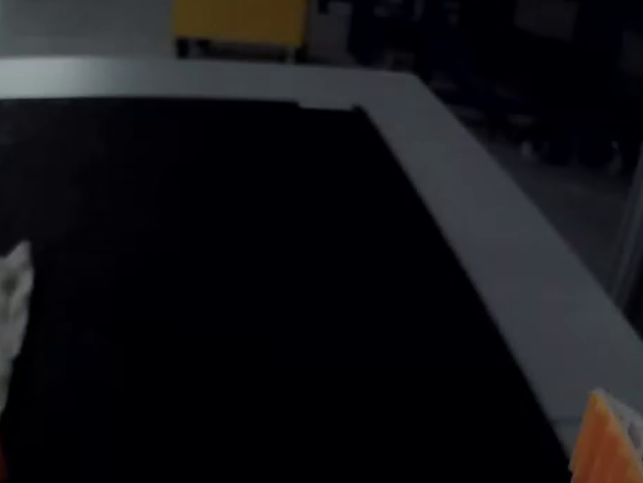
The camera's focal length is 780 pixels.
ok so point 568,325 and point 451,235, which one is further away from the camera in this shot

point 451,235

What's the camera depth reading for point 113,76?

97.7 centimeters

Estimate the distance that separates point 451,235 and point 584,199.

251.1 centimeters

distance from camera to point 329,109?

91.6 centimeters

